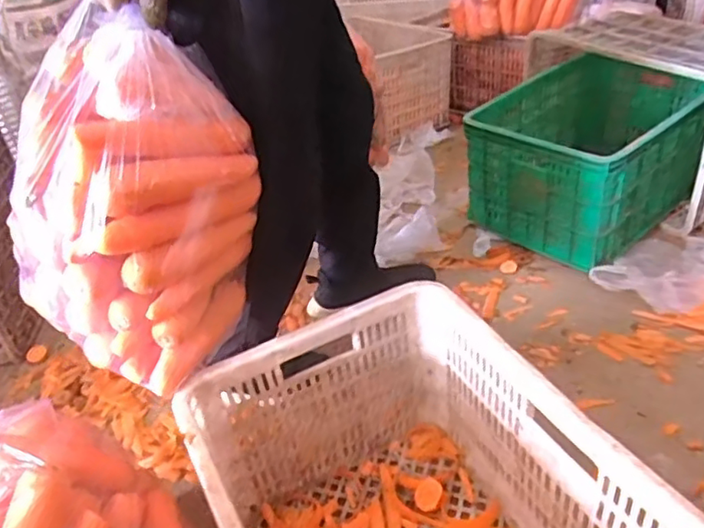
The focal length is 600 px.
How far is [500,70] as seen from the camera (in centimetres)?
183.0

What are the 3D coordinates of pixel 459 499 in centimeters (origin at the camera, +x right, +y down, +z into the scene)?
(14.5, 31.6, 81.2)

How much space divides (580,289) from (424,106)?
86.9 cm

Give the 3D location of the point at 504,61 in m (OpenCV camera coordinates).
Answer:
(0.458, -0.604, 1.800)

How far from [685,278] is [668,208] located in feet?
0.983

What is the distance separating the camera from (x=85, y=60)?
1.953ft

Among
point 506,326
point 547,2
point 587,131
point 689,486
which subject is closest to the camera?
point 689,486

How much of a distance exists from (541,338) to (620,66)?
727 mm

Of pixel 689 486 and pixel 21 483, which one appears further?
pixel 689 486

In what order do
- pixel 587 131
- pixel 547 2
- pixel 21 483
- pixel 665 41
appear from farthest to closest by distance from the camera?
pixel 547 2
pixel 587 131
pixel 665 41
pixel 21 483

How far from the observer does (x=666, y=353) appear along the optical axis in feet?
3.307

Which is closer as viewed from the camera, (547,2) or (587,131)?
(587,131)

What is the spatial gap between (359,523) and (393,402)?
16.6cm

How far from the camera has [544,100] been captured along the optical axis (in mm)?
1422

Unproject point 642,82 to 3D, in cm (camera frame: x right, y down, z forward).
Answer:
(68.3, -42.7, 141.9)

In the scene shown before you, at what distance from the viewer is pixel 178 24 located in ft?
2.098

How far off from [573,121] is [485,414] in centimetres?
96.2

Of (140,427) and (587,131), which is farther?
(587,131)

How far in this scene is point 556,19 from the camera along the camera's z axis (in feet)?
5.847

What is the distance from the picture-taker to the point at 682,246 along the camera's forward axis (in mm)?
1237

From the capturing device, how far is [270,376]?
0.729m

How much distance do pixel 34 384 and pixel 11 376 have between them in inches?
2.80

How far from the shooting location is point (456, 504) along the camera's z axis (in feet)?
2.651
